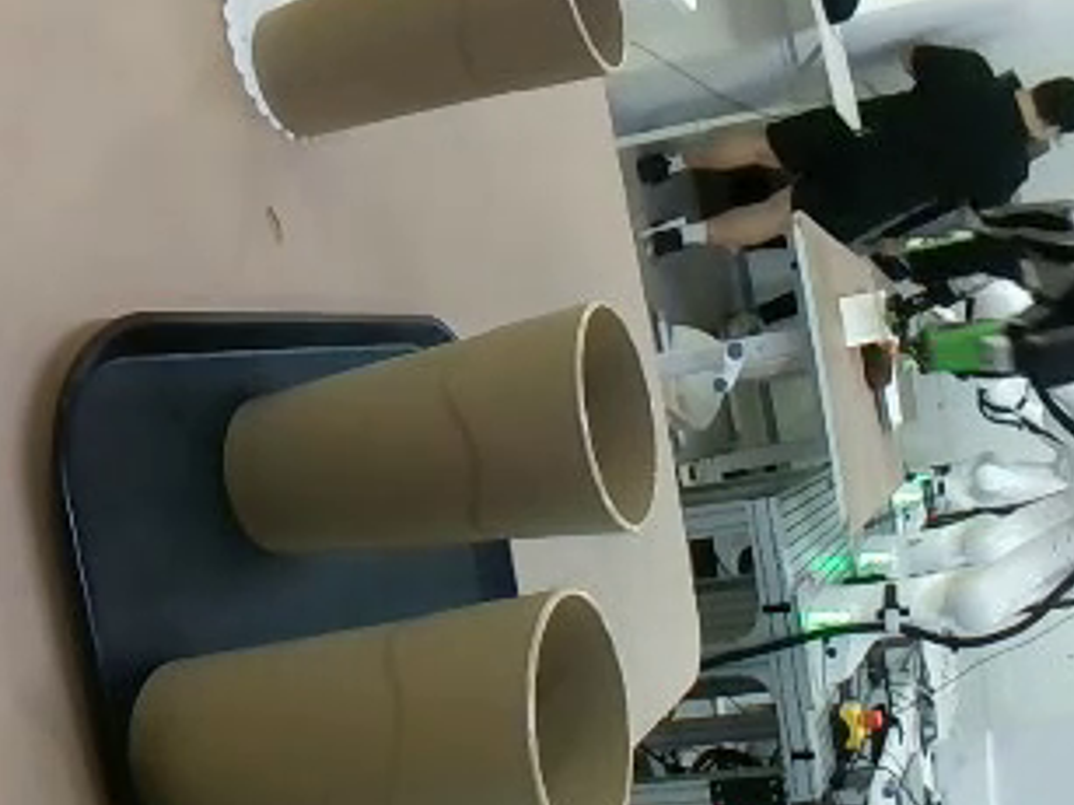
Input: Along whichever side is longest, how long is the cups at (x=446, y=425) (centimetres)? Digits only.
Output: 17
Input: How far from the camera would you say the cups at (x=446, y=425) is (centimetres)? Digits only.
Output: 45
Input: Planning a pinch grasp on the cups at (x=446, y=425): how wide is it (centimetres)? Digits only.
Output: 7
